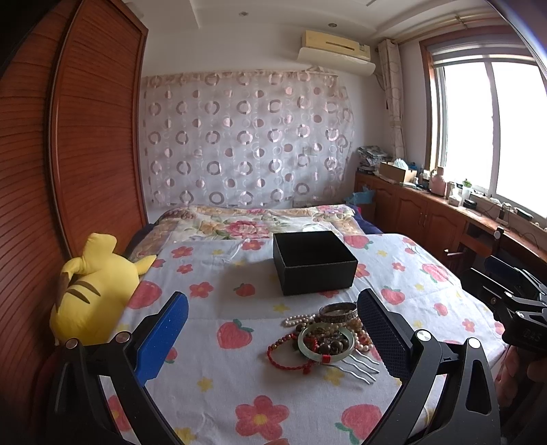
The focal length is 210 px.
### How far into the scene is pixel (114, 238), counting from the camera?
The distance from the camera to pixel (114, 238) is 0.54 m.

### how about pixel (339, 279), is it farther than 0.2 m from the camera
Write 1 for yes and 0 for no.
1

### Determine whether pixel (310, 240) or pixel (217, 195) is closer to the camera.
Between pixel (310, 240) and pixel (217, 195), the one closer to the camera is pixel (310, 240).

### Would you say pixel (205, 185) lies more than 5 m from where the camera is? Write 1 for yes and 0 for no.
0

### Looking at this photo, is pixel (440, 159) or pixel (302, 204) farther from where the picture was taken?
Comparing how far pixel (440, 159) and pixel (302, 204) are from the camera, the farther is pixel (302, 204).

